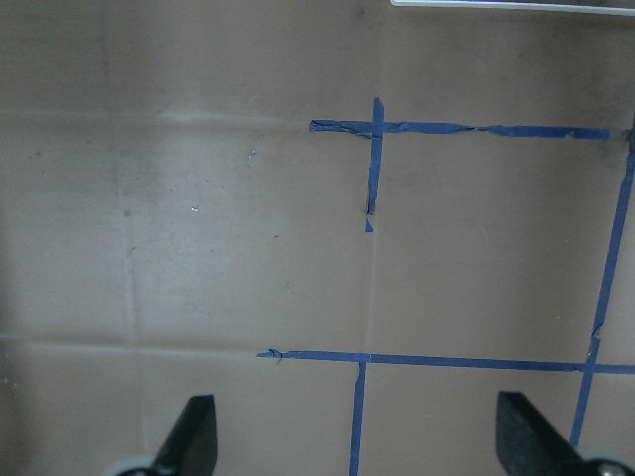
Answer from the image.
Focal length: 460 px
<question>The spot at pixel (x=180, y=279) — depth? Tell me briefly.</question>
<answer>The spot at pixel (x=180, y=279) appears at a camera distance of 0.478m.</answer>
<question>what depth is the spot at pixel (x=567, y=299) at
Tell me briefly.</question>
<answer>In this image, the depth of the spot at pixel (x=567, y=299) is roughly 0.468m.</answer>
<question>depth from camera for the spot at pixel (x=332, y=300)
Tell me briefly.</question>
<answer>From the lens, the spot at pixel (x=332, y=300) is about 0.478m away.</answer>
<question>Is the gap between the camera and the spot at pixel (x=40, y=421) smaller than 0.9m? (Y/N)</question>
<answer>Y</answer>
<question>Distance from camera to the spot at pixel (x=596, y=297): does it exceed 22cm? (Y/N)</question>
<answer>Y</answer>
